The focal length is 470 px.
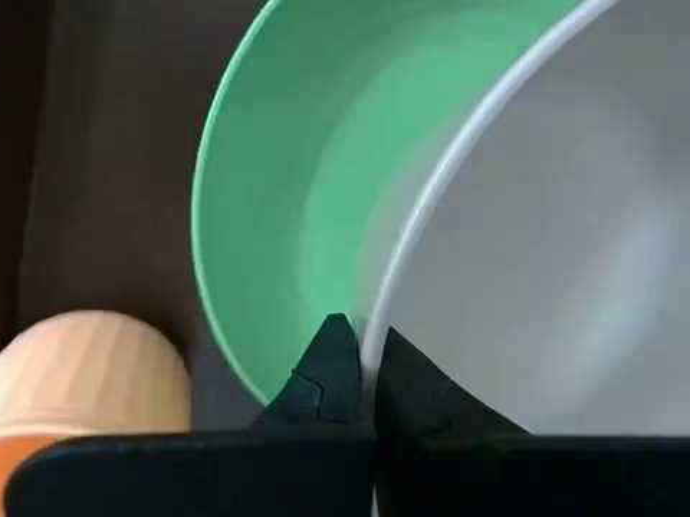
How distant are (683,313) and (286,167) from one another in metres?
0.158

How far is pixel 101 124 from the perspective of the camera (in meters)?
0.182

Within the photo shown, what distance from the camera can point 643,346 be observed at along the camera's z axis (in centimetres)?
17.1

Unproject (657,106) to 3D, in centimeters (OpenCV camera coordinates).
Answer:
(9.0, -4.4, 13.7)

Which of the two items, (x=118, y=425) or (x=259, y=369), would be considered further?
(x=259, y=369)

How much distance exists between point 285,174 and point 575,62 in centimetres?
11.4

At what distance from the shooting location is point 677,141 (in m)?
0.145

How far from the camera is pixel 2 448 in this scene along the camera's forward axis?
0.121 meters

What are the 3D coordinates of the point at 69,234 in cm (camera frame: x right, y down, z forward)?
(-11.6, -1.0, 19.1)

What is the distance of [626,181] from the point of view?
155 millimetres

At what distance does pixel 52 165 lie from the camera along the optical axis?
7.14 inches

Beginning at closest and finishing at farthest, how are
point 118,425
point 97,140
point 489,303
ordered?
point 118,425 < point 489,303 < point 97,140

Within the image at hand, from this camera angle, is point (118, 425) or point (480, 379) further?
point (480, 379)

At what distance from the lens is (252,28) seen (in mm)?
153

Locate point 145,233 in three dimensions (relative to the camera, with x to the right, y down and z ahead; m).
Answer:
(-0.087, -0.011, 0.200)

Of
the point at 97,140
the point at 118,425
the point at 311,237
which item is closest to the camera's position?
the point at 118,425

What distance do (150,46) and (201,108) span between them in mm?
29

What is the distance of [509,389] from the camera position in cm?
16.6

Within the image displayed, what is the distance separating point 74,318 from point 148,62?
0.354 feet

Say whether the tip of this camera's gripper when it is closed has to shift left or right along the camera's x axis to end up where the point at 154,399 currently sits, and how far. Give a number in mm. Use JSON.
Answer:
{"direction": "left", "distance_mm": 72}

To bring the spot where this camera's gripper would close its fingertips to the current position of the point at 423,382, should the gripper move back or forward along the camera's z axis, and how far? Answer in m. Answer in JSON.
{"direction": "back", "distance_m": 0.036}

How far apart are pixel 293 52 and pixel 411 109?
6.3 cm

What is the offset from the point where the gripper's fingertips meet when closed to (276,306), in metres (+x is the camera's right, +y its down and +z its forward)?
(-0.036, 0.002, 0.099)

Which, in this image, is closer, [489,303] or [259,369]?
[489,303]

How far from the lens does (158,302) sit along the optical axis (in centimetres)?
21.1

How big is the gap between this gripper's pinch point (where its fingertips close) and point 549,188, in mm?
82
